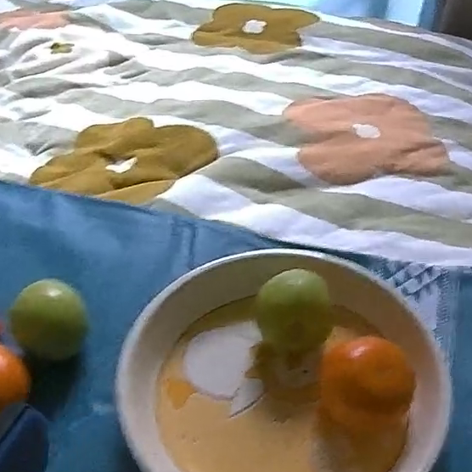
Operator: Counting sideways only, which of the green apple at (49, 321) or the orange at (366, 374) sits farther from the left side of the frame?
A) the orange B) the green apple
Robot: A
Operator: Suppose a robot drags the green apple a little to the left. Relative to the image, is that toward the centre or away from the centre?
A) toward the centre B) away from the centre
Robot: B
Operator: Should a person facing the camera turn right to look at the orange at (366, 374)?
A) no B) yes
Robot: A
